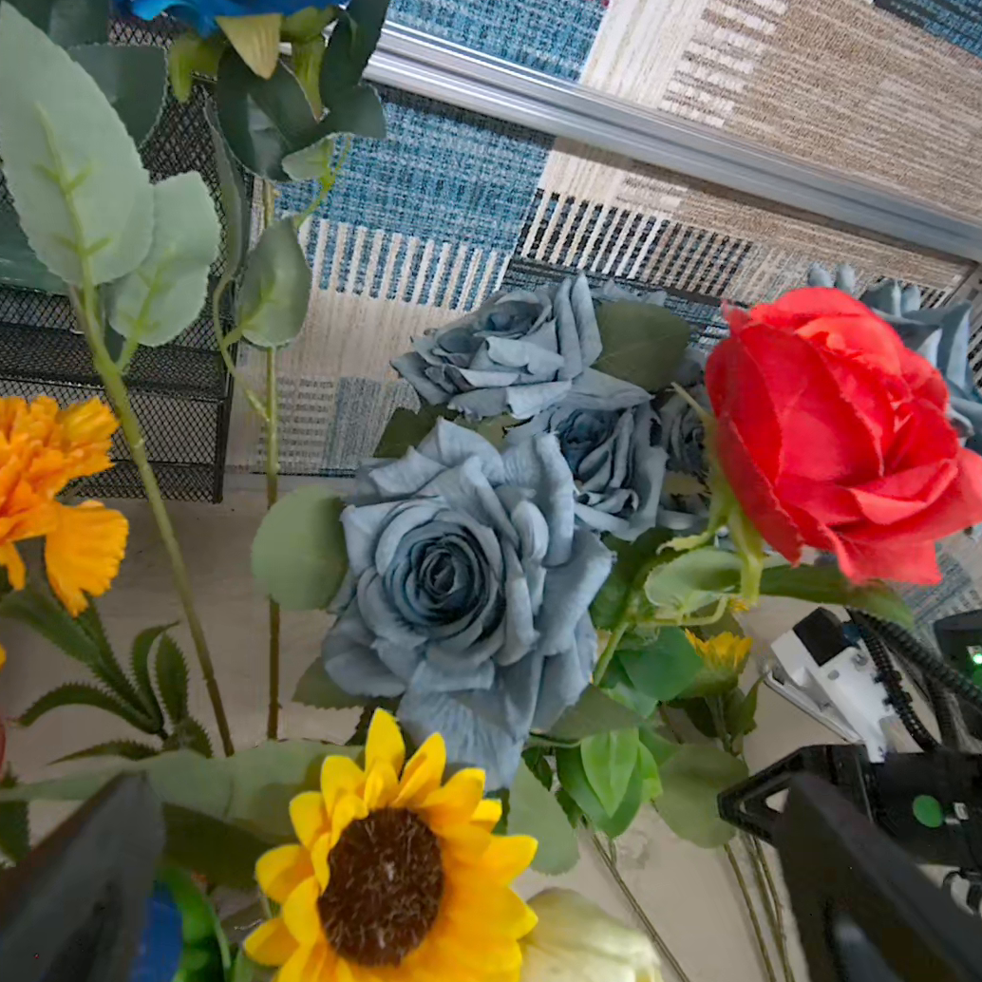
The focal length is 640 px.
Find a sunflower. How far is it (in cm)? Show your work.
Pixel: (396, 879)
Edges: (256, 872), (520, 872)
Size in pixels = 520 - 256 = 264 px
Real size ≈ 6.6 cm
Depth = focal length × real size / size in pixels = 640 × 6.6 / 264 = 16.0 cm
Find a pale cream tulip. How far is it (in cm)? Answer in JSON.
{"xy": [581, 970], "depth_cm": 16.0}
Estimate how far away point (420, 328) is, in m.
0.59
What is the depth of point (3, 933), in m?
0.06
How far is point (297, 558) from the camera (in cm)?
20.1
